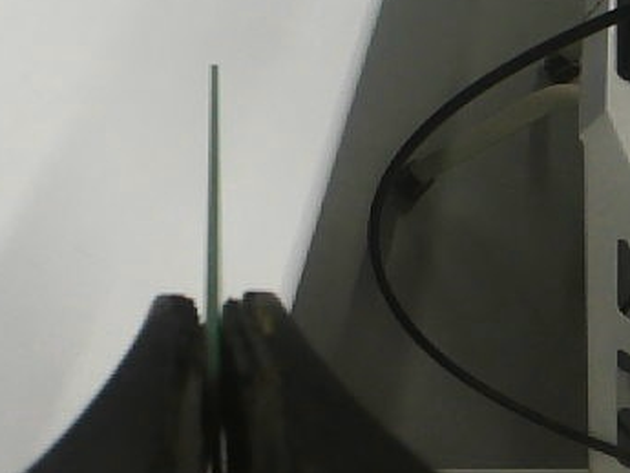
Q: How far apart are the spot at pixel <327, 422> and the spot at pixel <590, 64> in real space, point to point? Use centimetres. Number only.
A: 43.1
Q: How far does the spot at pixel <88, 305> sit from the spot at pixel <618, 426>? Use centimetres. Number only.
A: 29.9
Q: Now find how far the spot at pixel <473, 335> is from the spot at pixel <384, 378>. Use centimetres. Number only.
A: 18.7
